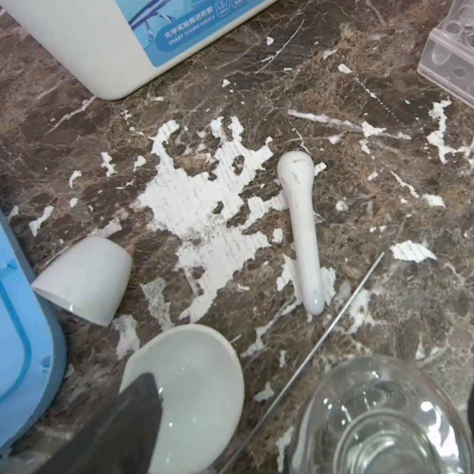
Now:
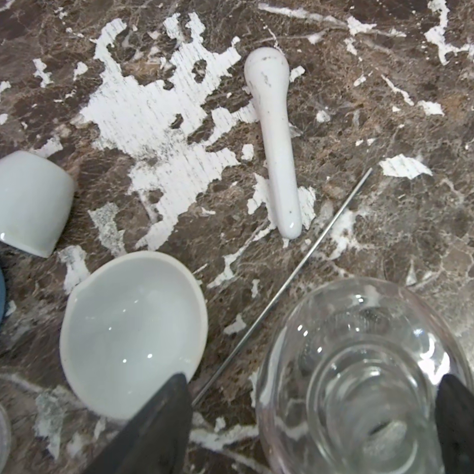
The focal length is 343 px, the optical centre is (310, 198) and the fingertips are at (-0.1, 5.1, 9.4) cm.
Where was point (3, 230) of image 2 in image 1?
[76, 304]
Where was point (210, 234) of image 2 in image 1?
[244, 308]
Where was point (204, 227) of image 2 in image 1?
[239, 301]
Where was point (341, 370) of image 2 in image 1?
[362, 439]
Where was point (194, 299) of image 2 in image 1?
[232, 369]
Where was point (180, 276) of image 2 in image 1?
[221, 348]
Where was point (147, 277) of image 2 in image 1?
[193, 348]
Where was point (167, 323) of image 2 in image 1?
[208, 390]
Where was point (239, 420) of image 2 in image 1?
out of view
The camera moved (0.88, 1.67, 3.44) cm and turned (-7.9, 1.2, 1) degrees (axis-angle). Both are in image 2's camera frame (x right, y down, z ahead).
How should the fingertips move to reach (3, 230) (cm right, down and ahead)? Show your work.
Same point in image 1: (76, 304)
Lens distortion: small
With the camera's turn undone = (76, 304) rotated by (7.9, -1.2, -1) degrees = (75, 259)
Shift in x = 75 - 3 = 72 px
Pixels from centre = 75 - 310 = -235 px
Depth = (focal length * move right - pixels from centre * move ahead) / shift = (343 * 0.88 - (-235) * 3.44) / 72 = (301.84 - (-808.4)) / 72 = 1110.24 / 72 = 15.4 cm
Right of the camera = (x - centre x) * depth / focal length = (3 - 310) * 15.4 / 343 = -13.8 cm
Down from the camera = (y - centre y) * depth / focal length = (230 - 198) * 15.4 / 343 = 1.4 cm
From the fingertips = (right, down, depth) - fingertips = (-13.8, 1.4, 15.4) - (-0.1, 5.1, 9.4) = (-13.7, -3.7, 6.0) cm
Between the fingers? no
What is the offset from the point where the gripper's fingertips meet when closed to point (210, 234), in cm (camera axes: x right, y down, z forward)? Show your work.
Same point in image 1: (244, 308)
Lens distortion: small
With the camera's turn undone = (244, 308) rotated by (7.9, -1.2, -1) degrees = (240, 259)
Shift in x = 240 - 210 = 30 px
Pixels from centre = 240 - 310 = -70 px
Depth = (focal length * move right - pixels from centre * move ahead) / shift = (343 * 0.88 - (-70) * 3.44) / 30 = (301.84 - (-240.8)) / 30 = 542.64 / 30 = 18.1 cm
Right of the camera = (x - centre x) * depth / focal length = (210 - 310) * 18.1 / 343 = -5.3 cm
Down from the camera = (y - centre y) * depth / focal length = (234 - 198) * 18.1 / 343 = 1.9 cm
From the fingertips = (right, down, depth) - fingertips = (-5.3, 1.9, 18.1) - (-0.1, 5.1, 9.4) = (-5.2, -3.2, 8.7) cm
Between the fingers? no
